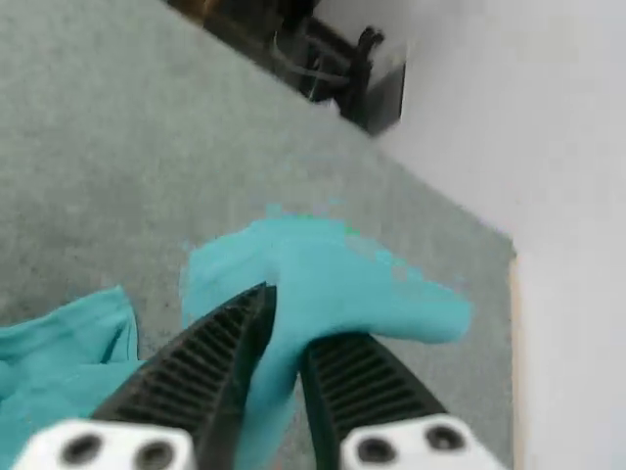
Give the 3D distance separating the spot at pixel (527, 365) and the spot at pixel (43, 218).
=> 53 cm
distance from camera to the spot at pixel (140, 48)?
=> 42 cm
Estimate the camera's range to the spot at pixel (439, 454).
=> 7 cm
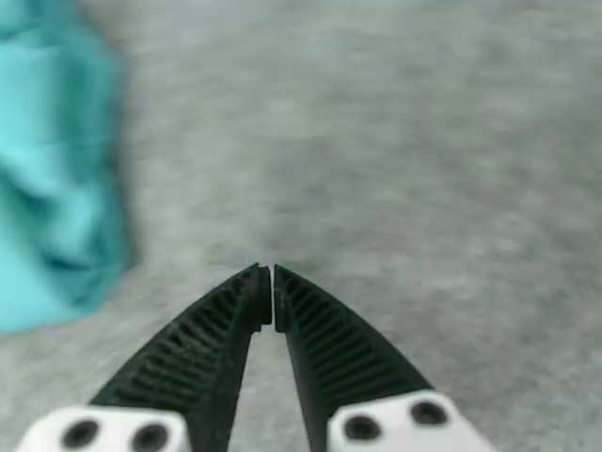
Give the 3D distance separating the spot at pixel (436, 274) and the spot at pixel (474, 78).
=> 6 cm
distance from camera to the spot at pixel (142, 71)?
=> 11 cm
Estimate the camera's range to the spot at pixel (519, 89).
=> 12 cm
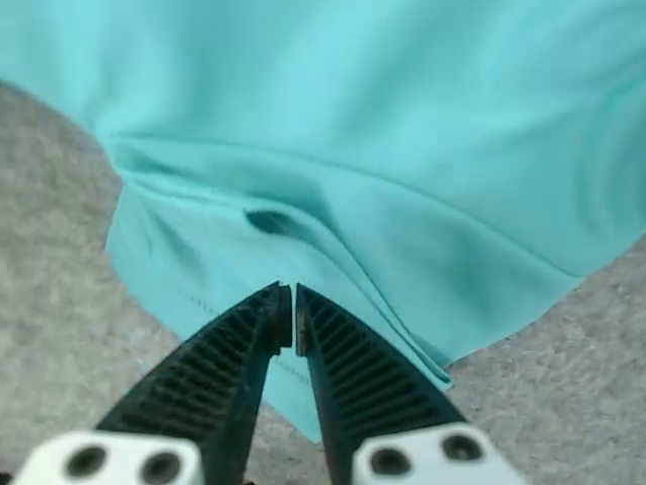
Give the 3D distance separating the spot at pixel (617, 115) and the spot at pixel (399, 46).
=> 6 cm
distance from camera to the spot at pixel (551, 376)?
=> 17 cm
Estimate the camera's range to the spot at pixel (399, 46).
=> 12 cm
